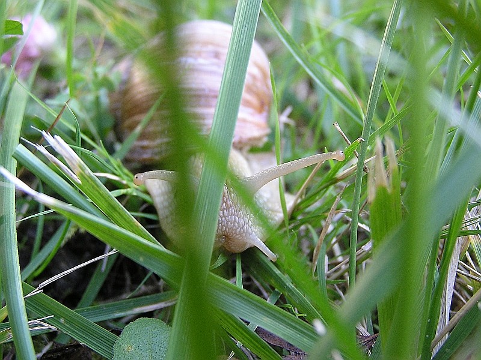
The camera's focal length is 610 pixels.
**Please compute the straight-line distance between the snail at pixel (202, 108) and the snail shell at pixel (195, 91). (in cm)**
0.4 centimetres

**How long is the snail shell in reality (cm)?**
3.6 centimetres

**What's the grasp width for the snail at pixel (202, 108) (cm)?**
3.2 centimetres

